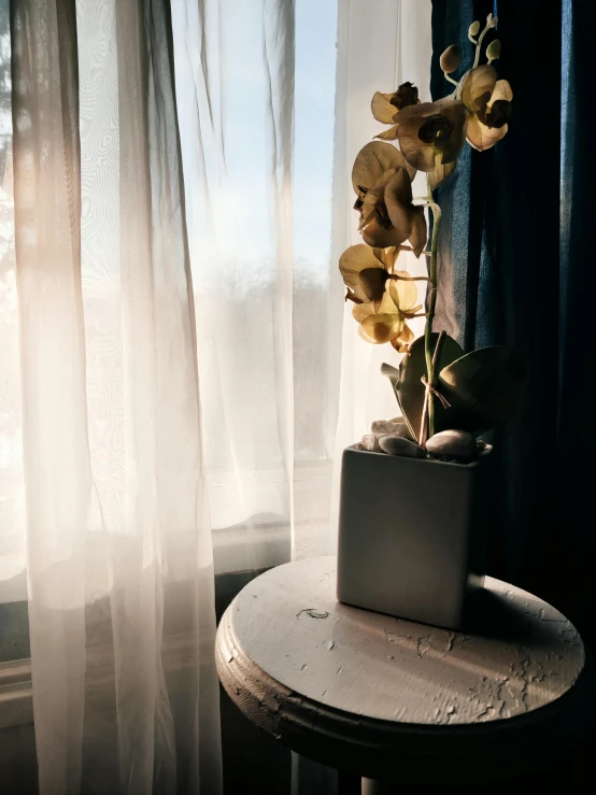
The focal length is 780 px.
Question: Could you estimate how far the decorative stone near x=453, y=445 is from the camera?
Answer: Maybe 60.5 cm.

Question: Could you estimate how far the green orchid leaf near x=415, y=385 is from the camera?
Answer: Maybe 68.0 cm.

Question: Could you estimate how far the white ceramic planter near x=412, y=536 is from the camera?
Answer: Maybe 60.7 cm.

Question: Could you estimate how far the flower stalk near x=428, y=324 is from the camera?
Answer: Maybe 64.2 cm.

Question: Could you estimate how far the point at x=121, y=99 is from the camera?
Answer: Maybe 77.5 cm.

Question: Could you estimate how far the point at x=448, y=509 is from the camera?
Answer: Maybe 59.2 cm.

